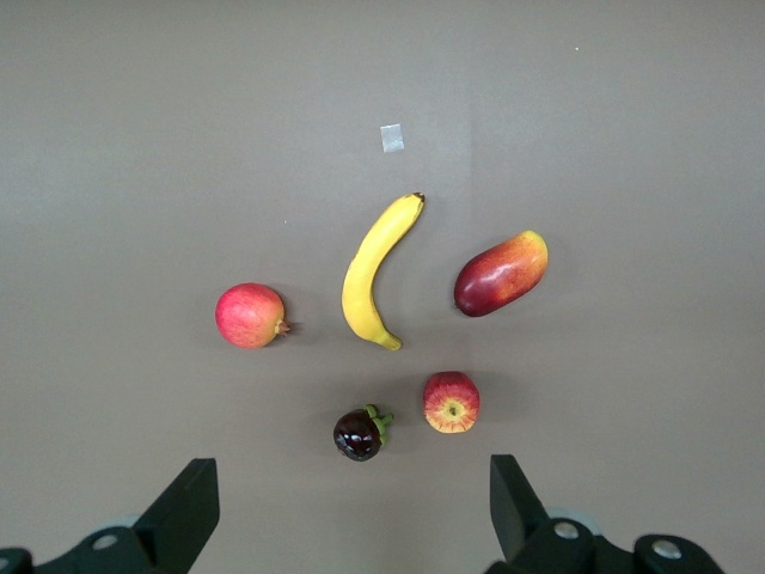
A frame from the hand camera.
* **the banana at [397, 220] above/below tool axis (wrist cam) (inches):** up 4
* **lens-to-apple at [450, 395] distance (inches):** 21
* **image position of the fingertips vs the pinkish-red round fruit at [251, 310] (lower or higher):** lower
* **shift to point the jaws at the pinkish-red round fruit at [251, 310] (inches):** left 6, then up 0
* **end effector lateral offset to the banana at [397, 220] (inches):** right 1
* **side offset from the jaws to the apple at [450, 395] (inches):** right 3
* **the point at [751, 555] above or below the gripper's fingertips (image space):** below
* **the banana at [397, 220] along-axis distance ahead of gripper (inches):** 15
